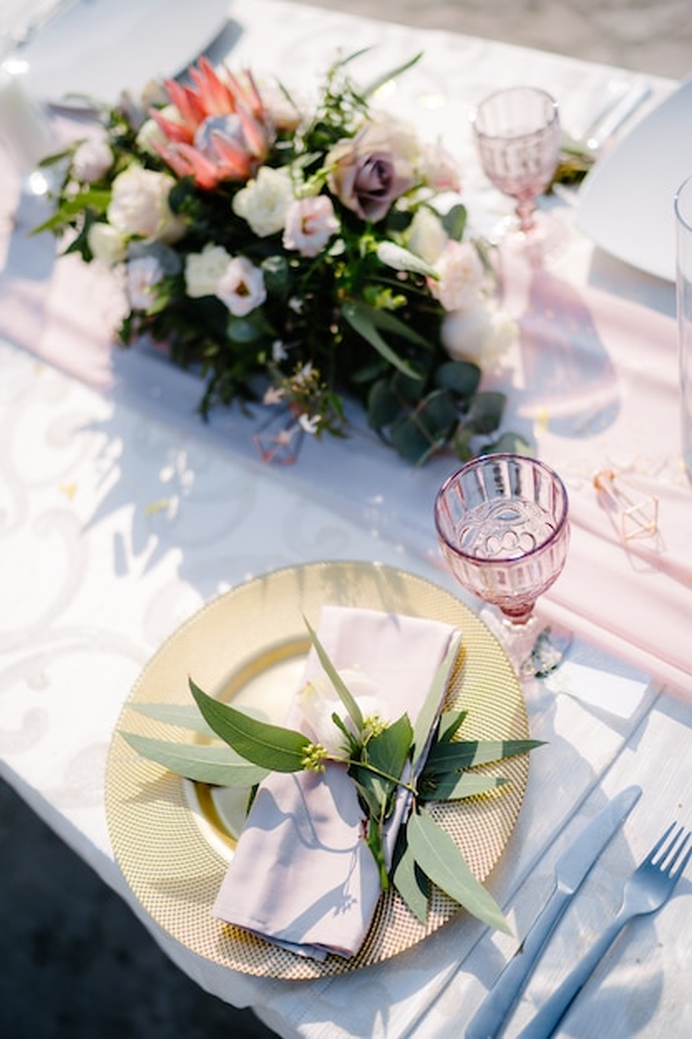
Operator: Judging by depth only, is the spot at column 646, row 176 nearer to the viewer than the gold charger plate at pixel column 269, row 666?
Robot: No
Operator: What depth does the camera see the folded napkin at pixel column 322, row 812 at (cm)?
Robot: 111.0cm
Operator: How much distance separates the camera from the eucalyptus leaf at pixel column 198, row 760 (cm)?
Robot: 113.6cm
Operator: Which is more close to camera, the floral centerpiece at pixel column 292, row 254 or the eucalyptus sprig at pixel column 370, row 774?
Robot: The eucalyptus sprig
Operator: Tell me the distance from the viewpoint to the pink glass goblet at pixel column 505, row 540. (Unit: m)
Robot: 1.226m
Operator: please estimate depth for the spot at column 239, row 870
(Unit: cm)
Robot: 109.6cm
